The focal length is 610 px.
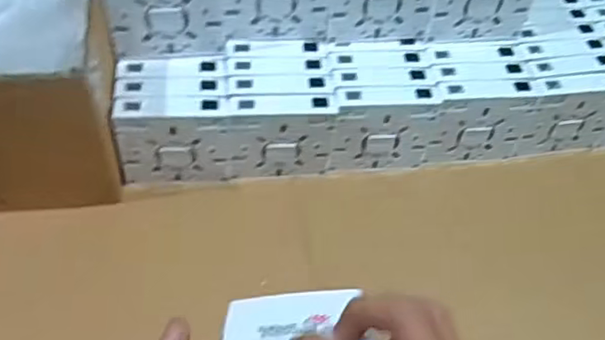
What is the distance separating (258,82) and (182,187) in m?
0.117

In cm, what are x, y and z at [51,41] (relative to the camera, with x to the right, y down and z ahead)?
(-16.5, -8.5, 40.2)

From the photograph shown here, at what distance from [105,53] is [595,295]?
51.2cm

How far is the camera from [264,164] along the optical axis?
52.3cm

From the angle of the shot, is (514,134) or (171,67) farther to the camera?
(514,134)

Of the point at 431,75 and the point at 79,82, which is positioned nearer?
the point at 79,82

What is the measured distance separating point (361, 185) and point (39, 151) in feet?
0.866

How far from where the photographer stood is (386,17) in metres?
0.512

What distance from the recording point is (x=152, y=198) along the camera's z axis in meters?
0.518

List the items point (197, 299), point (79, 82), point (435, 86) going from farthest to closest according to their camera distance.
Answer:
point (435, 86)
point (197, 299)
point (79, 82)

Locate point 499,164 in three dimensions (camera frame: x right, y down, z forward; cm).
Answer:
(18.2, -0.5, 56.4)

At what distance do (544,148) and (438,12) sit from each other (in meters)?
0.169

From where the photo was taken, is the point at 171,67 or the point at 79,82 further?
the point at 171,67

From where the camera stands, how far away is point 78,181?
462 millimetres

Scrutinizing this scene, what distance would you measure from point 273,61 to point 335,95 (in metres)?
0.061

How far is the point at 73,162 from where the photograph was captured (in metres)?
0.443

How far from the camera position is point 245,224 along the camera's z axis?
0.501m

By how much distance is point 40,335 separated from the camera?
39.6 cm

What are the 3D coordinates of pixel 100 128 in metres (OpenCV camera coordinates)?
(-0.143, -0.030, 0.432)

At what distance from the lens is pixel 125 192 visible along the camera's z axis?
0.520m

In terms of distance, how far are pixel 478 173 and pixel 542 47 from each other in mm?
126

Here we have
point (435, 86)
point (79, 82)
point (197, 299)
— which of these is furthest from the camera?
point (435, 86)

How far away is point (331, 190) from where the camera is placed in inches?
21.06
